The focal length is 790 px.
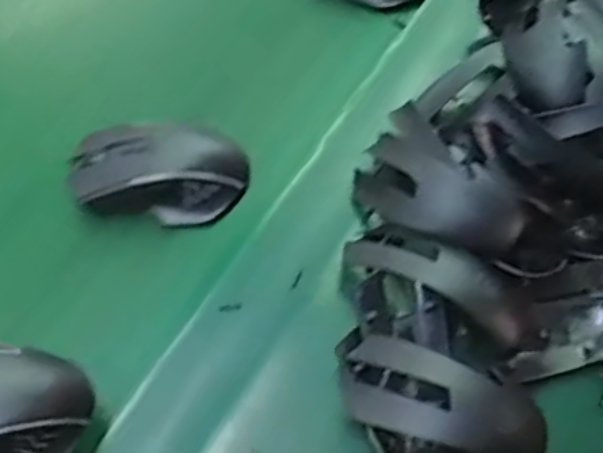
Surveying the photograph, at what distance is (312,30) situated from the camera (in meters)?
0.643

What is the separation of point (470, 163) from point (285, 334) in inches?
6.21

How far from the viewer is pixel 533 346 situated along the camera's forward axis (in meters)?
0.469

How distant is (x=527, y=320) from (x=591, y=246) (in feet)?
0.236

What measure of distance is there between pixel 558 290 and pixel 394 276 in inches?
4.37

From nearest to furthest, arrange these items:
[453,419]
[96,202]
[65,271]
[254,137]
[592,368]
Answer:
[453,419] < [592,368] < [96,202] < [254,137] < [65,271]

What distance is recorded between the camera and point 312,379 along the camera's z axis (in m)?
0.463

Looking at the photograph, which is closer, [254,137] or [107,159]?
[107,159]

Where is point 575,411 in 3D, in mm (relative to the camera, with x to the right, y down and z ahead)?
(162, 110, 462)

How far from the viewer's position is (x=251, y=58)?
0.672 meters

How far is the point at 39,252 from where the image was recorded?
0.808m

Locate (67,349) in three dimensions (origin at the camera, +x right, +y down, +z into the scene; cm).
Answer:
(-24.2, 12.7, 83.1)

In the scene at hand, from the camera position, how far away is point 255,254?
0.521m

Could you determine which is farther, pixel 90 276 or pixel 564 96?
pixel 90 276

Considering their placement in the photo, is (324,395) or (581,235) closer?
(324,395)

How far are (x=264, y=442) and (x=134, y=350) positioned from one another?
1.369 feet

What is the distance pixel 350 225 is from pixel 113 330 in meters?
0.394

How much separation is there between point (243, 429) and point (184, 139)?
0.197m

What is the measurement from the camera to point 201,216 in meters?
0.539

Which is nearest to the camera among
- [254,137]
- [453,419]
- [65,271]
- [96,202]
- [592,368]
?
[453,419]

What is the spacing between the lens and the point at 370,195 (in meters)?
0.515

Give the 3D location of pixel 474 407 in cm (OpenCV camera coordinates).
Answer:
(9.4, 9.8, 42.3)

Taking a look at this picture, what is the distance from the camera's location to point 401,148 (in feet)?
1.692
